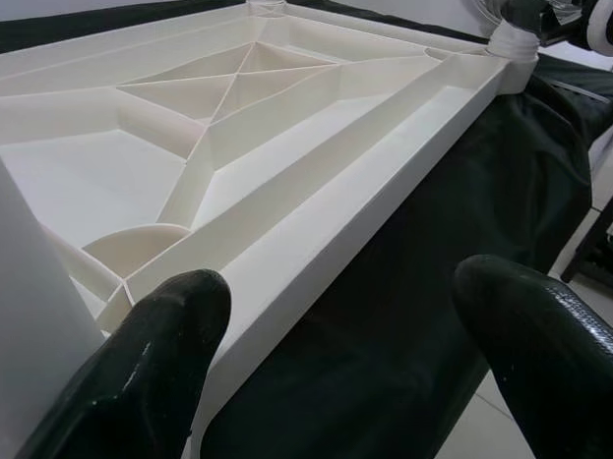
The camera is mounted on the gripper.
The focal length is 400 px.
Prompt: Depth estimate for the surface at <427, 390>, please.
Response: Approximately 14.7cm.

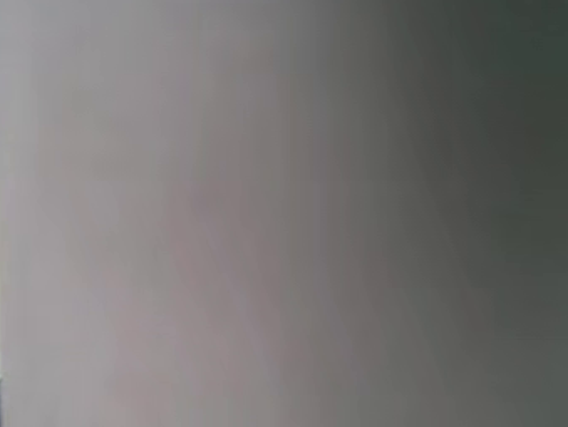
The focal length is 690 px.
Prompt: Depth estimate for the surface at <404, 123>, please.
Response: Approximately 4.4cm.

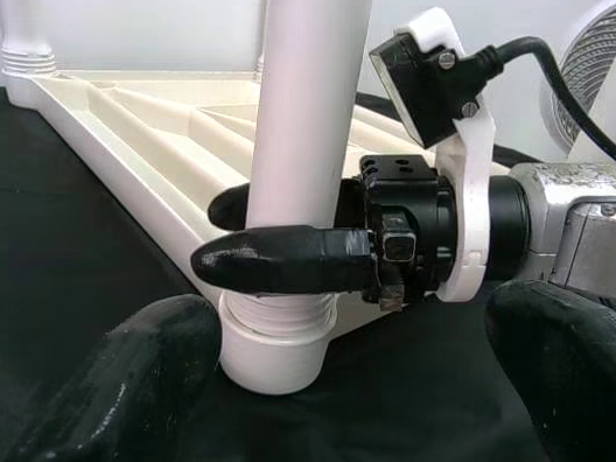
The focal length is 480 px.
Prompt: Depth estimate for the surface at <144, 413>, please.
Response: Approximately 6.3cm.

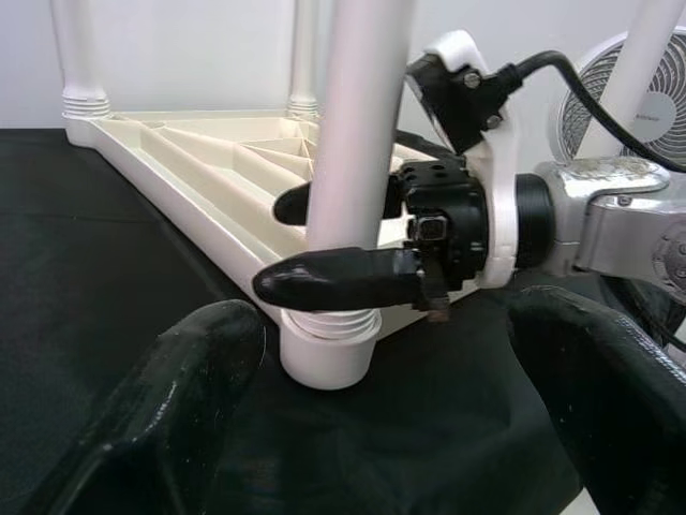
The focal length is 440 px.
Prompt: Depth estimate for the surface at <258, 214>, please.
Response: Approximately 32.6cm.

